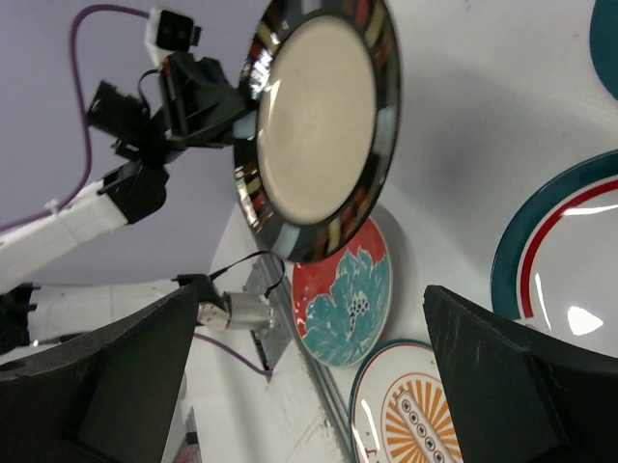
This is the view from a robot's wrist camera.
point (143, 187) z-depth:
467 millimeters.
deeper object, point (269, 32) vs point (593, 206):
Point (269, 32).
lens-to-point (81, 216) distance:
455 millimeters.
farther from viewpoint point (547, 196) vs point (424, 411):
Point (424, 411).
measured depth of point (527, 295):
304 millimeters.
